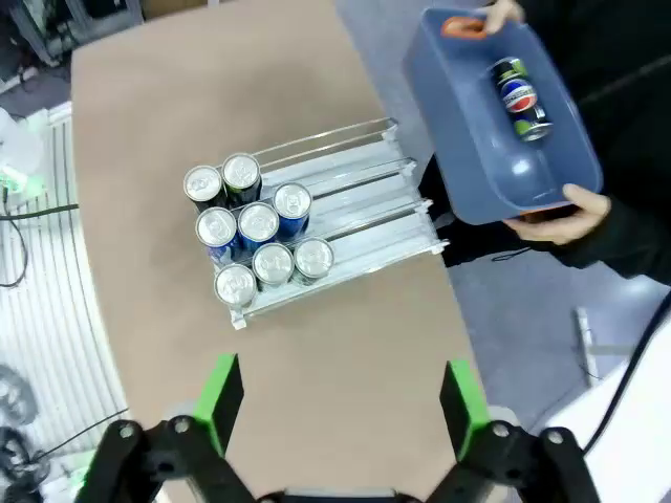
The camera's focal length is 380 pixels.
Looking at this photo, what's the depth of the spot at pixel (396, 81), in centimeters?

174.1 centimeters

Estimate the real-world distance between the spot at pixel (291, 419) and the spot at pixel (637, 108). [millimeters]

698 millimeters

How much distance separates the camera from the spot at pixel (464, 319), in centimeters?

161.7 centimeters

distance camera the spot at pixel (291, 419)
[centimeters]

56.9 centimeters

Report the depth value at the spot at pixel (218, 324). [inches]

22.6 inches

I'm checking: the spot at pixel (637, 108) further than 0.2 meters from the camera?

Yep

